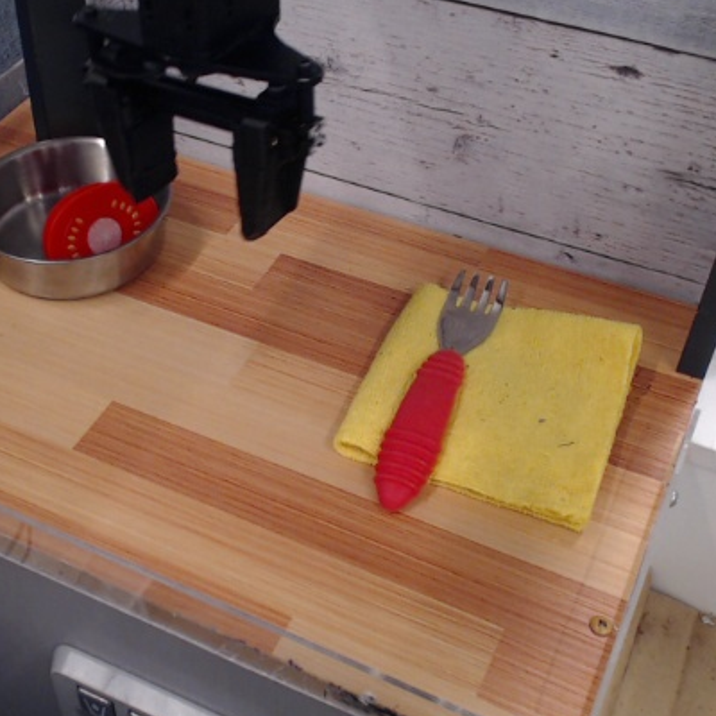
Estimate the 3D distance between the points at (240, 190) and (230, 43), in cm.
5.0
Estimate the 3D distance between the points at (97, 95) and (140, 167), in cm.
3.5
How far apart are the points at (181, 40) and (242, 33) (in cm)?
2.4
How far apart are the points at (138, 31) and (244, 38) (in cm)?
3.8
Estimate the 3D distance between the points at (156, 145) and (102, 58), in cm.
4.2
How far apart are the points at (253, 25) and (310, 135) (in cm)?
4.7
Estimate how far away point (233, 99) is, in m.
0.381
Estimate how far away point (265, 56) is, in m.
0.366
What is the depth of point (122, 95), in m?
0.393
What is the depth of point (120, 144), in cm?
40.5
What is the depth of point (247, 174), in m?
0.378
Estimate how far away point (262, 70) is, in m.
0.359
